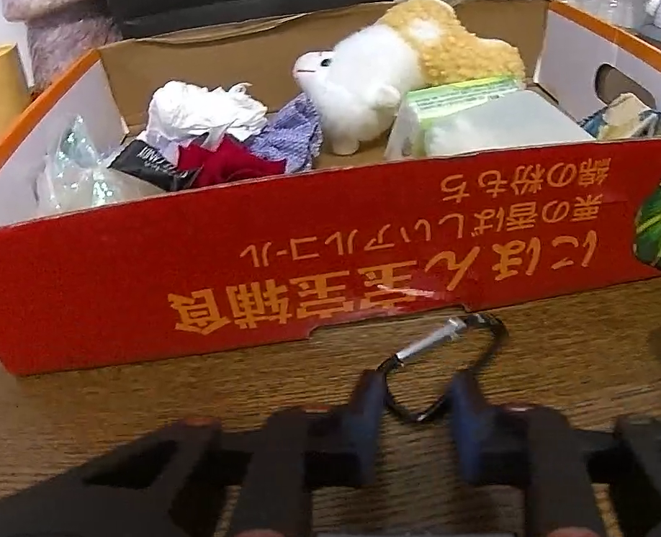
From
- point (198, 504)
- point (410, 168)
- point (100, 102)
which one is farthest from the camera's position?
point (100, 102)

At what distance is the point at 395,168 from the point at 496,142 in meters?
0.088

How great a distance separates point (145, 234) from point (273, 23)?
23.1 centimetres

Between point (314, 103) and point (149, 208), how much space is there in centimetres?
15.6

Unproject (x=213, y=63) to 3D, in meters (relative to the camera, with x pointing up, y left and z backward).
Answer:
(0.139, 0.084, -0.347)

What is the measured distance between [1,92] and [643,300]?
0.511 metres

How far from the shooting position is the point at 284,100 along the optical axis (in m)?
0.368

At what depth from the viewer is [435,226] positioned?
6.65 inches

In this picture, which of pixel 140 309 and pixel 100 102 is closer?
pixel 140 309

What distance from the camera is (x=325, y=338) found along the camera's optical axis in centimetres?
19.9

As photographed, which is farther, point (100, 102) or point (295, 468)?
point (100, 102)

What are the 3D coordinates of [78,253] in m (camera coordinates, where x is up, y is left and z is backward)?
(0.004, 0.082, -0.161)

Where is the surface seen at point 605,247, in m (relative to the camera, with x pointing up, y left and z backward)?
(0.008, -0.103, -0.184)

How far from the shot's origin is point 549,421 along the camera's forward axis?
9.4cm

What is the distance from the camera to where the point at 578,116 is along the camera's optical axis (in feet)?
1.053

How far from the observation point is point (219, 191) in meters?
0.152

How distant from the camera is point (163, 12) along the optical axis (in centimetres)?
44.4

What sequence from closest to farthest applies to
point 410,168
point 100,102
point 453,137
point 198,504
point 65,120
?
1. point 198,504
2. point 410,168
3. point 453,137
4. point 65,120
5. point 100,102

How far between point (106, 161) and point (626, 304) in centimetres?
22.1

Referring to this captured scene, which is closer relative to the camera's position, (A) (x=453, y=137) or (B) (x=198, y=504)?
(B) (x=198, y=504)

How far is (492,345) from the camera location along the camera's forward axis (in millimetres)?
186

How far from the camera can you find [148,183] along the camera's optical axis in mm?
205

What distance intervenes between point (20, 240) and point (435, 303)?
5.78 inches
